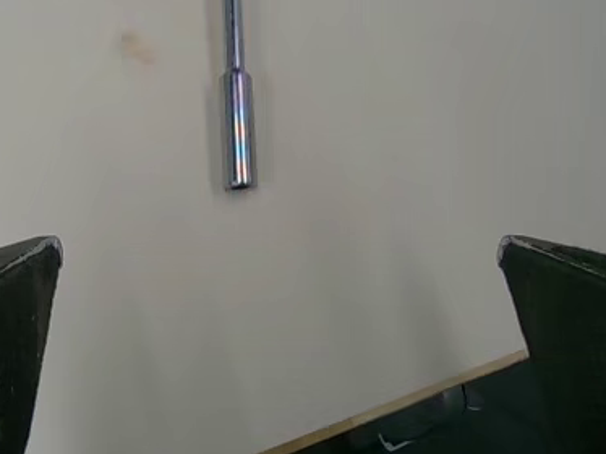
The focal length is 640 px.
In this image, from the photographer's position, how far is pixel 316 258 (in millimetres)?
183

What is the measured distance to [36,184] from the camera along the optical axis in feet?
0.567

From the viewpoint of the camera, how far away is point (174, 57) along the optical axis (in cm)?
18.9

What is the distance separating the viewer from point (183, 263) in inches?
6.92

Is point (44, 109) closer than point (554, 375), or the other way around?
point (554, 375)

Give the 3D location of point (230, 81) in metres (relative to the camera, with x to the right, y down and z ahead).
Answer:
(-0.021, -0.042, 0.182)

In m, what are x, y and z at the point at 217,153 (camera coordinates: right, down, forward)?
(-0.025, -0.021, 0.185)

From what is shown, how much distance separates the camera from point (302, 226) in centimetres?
18.4

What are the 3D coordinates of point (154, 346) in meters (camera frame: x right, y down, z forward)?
(-0.040, 0.032, 0.169)

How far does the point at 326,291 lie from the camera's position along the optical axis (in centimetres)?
18.1

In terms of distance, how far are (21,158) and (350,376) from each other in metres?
0.110

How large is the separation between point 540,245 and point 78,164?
0.415ft

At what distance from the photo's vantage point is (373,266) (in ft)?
0.608

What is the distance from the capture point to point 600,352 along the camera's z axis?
3.24 inches

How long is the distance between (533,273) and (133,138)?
0.122 m

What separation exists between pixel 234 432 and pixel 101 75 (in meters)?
0.108

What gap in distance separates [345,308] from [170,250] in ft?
0.168

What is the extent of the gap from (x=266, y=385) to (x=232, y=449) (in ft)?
0.061

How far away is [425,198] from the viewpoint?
0.632 feet

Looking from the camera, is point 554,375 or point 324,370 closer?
point 554,375

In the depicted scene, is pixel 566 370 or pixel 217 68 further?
pixel 217 68
